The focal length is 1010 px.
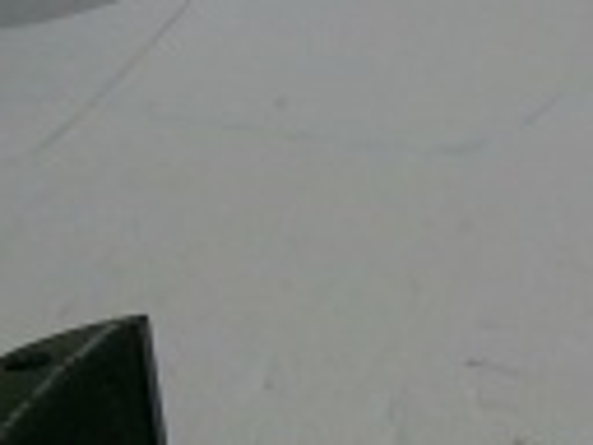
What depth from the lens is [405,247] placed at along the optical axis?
9.36 inches

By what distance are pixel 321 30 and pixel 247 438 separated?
147 mm

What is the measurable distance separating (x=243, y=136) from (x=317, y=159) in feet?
0.082

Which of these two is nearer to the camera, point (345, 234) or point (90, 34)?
point (345, 234)

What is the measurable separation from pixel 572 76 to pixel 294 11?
94 mm

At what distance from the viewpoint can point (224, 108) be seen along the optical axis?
0.967 ft

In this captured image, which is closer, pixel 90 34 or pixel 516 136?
pixel 516 136

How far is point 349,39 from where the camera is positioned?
12.07 inches

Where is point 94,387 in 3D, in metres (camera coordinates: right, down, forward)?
(-0.016, 0.013, 0.086)

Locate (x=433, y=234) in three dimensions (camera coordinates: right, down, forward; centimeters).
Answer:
(3.2, 0.3, 23.9)

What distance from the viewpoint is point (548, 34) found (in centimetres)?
28.8

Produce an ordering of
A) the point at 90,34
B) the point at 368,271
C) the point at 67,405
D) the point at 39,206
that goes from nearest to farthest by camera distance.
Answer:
the point at 67,405 → the point at 368,271 → the point at 39,206 → the point at 90,34

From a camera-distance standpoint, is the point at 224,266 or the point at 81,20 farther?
the point at 81,20

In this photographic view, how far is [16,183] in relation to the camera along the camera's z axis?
29.0 centimetres

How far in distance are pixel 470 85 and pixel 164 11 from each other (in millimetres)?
110

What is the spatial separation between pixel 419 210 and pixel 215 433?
0.074 metres

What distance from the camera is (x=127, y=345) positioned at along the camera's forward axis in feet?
0.297

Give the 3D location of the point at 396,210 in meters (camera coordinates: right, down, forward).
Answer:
(0.025, -0.003, 0.248)

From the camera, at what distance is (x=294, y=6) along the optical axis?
1.074 feet

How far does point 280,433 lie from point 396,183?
0.076 m

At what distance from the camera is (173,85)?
308mm

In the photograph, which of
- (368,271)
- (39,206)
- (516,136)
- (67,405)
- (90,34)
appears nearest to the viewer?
(67,405)

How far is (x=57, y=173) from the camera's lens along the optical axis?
0.946 ft
